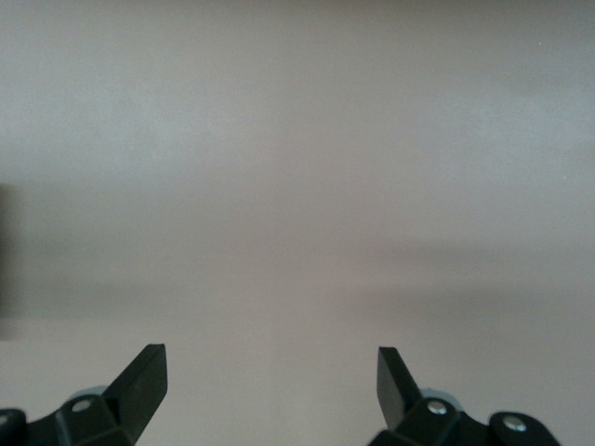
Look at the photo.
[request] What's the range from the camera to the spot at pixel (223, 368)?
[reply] 57.6 centimeters
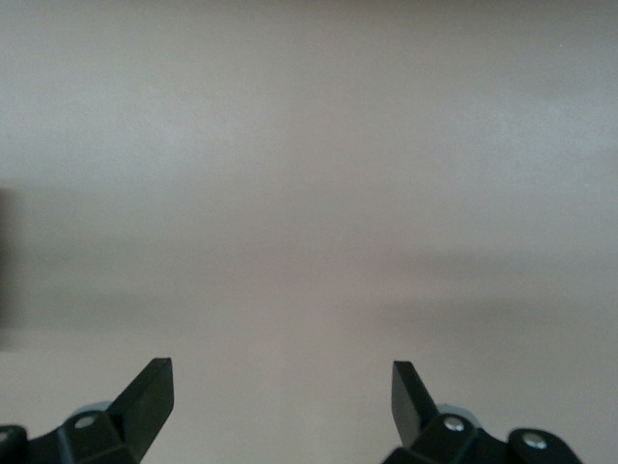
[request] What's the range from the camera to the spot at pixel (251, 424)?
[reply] 58.5 centimeters
